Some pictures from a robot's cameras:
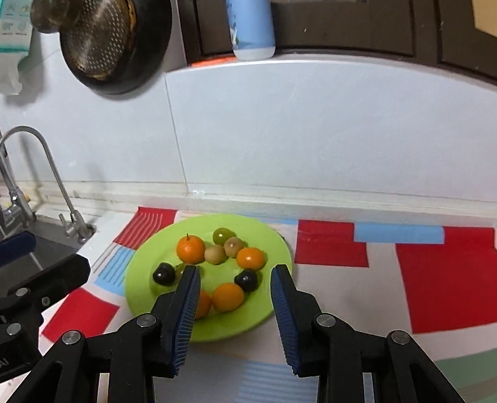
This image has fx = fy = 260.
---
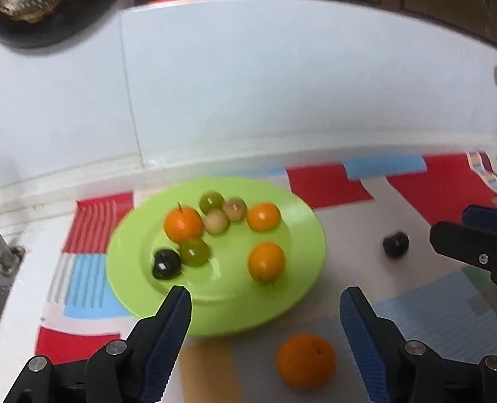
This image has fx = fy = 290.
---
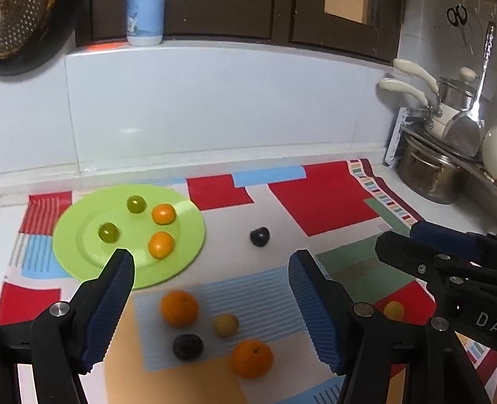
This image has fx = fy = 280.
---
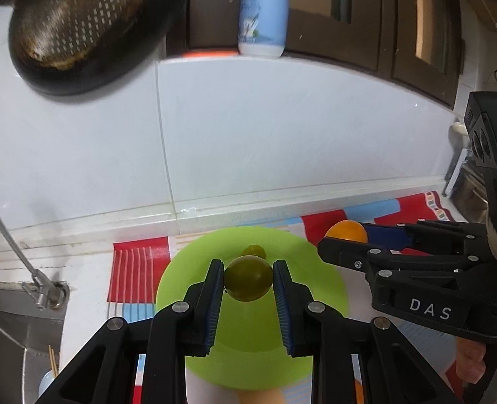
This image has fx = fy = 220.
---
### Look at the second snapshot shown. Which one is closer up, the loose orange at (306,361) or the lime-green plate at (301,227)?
It's the loose orange.

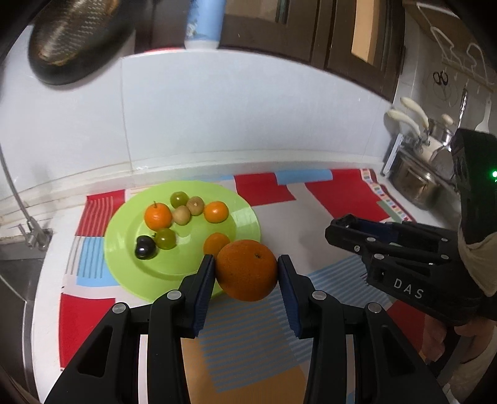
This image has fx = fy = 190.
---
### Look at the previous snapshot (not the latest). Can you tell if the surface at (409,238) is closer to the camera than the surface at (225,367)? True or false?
true

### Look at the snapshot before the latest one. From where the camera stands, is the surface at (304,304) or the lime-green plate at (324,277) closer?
The nearer one is the surface at (304,304).

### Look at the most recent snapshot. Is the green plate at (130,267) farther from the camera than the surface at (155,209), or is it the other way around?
The surface at (155,209), by depth.

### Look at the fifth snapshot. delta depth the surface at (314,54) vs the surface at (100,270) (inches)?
The gap is 4.6 in.

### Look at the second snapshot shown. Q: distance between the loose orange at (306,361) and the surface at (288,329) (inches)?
Approximately 2.1 in.

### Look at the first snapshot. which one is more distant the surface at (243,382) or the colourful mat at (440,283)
Farther: the colourful mat at (440,283)

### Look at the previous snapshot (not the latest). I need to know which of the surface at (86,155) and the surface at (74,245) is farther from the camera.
The farther one is the surface at (74,245).

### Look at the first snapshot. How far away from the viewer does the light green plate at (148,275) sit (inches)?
It's 12.6 in away.

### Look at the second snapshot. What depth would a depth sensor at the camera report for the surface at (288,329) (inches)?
The surface at (288,329) sits about 8.6 in away.

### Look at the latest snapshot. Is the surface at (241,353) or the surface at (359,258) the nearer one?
Pretty sure it's the surface at (241,353).

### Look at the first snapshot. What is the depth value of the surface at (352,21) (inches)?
Roughly 11.3 in from the viewpoint.

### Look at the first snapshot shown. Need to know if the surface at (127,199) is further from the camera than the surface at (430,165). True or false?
true

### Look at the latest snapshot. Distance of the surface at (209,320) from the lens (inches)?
Depth: 7.0 in.

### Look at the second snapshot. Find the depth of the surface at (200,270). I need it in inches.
Somewhere near 10.6 in.

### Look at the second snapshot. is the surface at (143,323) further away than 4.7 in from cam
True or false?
false

